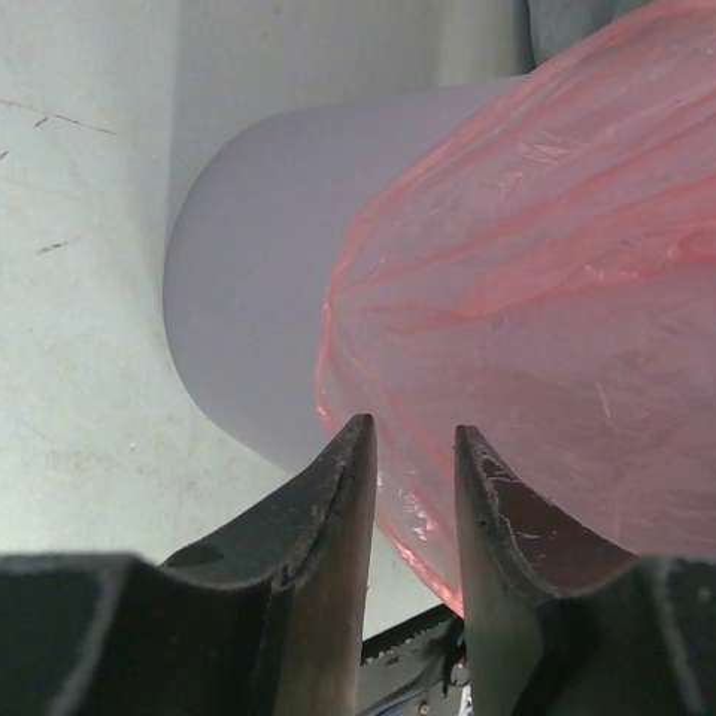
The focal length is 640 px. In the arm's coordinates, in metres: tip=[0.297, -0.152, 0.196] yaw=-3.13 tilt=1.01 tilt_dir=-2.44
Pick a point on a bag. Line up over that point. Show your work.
Bag: pixel (649, 276)
Spot straight below the gripper: (61, 317)
Error right in the picture ≈ 0.031 m
Error up in the picture ≈ 0.038 m
Picture right, in the arm's axes = (cos(yaw), sin(yaw)) = (cos(-3.13), sin(-3.13)) = (-1.000, -0.012)
Picture up, in the arm's axes = (-sin(yaw), cos(yaw)) = (0.012, -1.000)
Move = error right × picture right + error up × picture up = 0.031 × (-1.000, -0.012) + 0.038 × (0.012, -1.000) = (-0.031, -0.038) m
Goal = tip + move = (0.297, -0.152) + (-0.031, -0.038) = (0.266, -0.190) m
Distance to move = √((-0.031)² + (-0.038)²) = 0.049 m
Lined up to begin with (within 0.02 m)? 0.049 ≥ 0.02, so no
